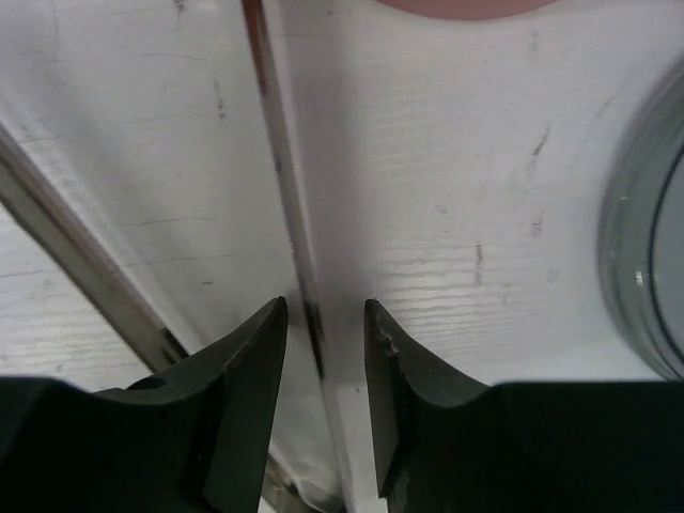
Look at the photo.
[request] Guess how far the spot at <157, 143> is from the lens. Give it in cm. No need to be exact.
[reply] Looks like 14 cm.
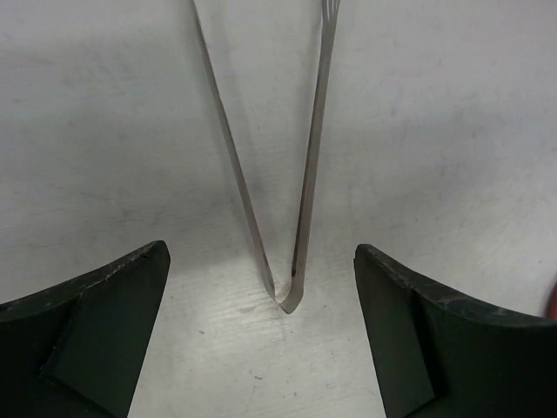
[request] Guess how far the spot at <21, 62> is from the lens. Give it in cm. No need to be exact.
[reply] Looks like 23 cm.
